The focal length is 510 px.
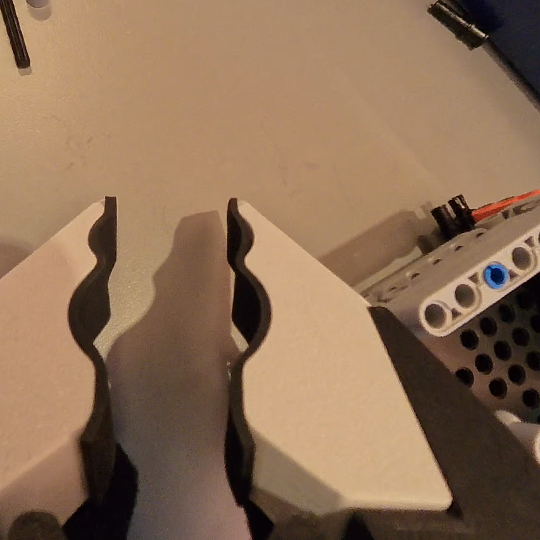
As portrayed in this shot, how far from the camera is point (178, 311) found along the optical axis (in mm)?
158

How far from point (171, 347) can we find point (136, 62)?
96mm

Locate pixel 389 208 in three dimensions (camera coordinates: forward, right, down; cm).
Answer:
(19.3, 3.9, -2.3)

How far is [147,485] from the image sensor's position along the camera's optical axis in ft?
0.483

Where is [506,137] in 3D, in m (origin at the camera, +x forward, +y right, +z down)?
(0.217, 0.087, -0.052)

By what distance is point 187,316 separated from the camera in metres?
0.159

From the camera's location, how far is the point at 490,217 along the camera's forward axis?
16.2 centimetres

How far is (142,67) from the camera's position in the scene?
16.6cm

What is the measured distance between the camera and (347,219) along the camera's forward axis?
186 millimetres

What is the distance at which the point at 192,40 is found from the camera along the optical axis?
174 mm

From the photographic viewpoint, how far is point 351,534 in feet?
0.225

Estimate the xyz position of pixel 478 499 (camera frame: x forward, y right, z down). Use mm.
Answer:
(70, 24, 28)

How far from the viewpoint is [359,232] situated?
7.35 inches
